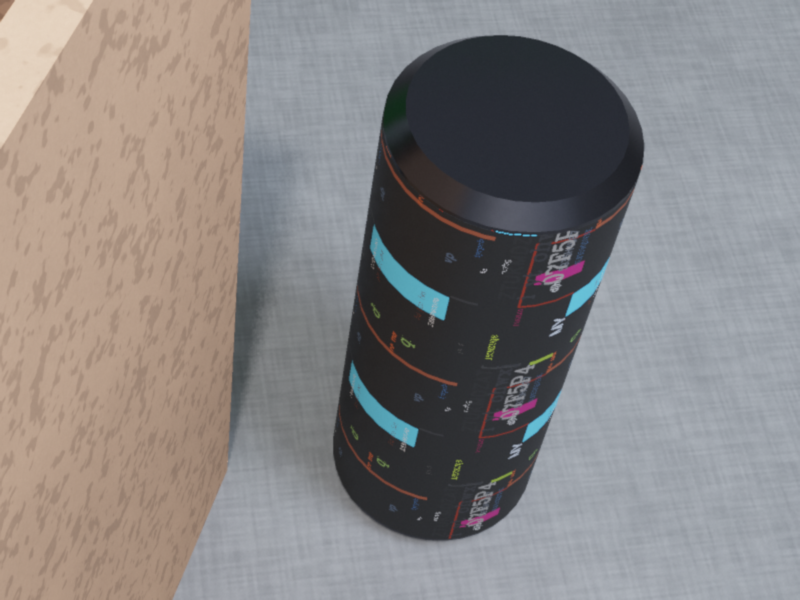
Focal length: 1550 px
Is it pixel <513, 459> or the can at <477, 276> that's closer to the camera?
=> can at <477, 276>
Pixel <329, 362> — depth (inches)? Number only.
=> 16.9
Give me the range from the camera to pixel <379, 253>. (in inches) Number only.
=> 12.8
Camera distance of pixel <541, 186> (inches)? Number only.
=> 11.7
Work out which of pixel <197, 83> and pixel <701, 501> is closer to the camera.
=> pixel <197, 83>
